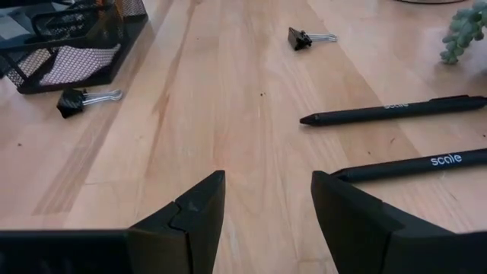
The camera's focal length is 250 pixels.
> Which side of the black pen at (x=455, y=103), right or left in the camera view, faces away from the black binder clip at (x=301, y=39)?
Right.
> Measured horizontally, which side edge of the photo is a longer distance from the organizer at (x=68, y=56): left or right?
Right.
> Sweeping right in the camera image, does the gripper travel toward or away from the black binder clip at (x=301, y=39)?
Toward.
> If the camera's view of one object were obstructed by the other after lining them up, which would be doing the obstructing, the black pen at (x=455, y=103) or the black binder clip at (x=301, y=39)?
The black pen.
